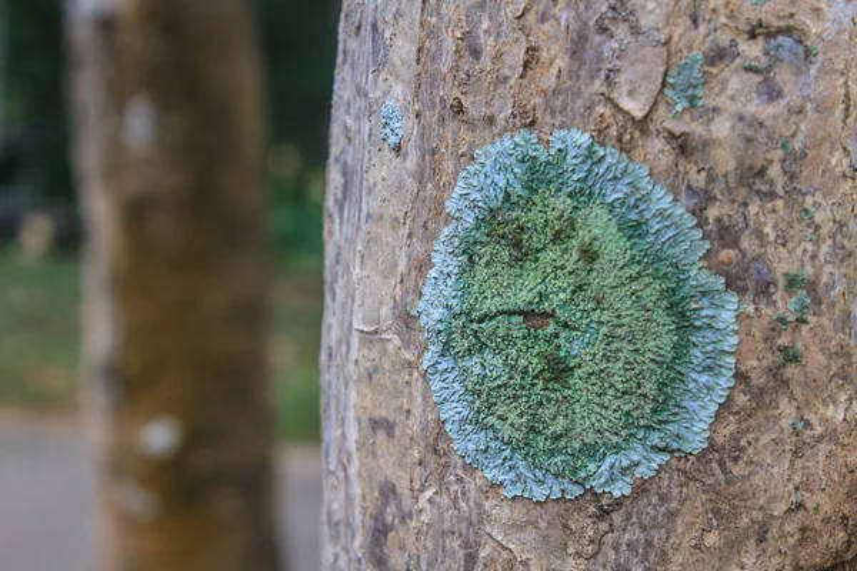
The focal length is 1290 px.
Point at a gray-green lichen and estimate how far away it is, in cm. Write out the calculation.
Location: (572, 319)
Edge pixels: (534, 136), (606, 490)
Size in pixels = sqrt((606 - 534)^2 + (490 - 136)^2) = 361 px
Physical size: about 7.8 cm
Distance from the camera = focal length * physical size / size in pixels = 1290 * 7.8 / 361 = 27.9 cm
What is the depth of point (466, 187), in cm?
28.2
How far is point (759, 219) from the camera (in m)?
0.272
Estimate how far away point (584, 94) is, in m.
0.274
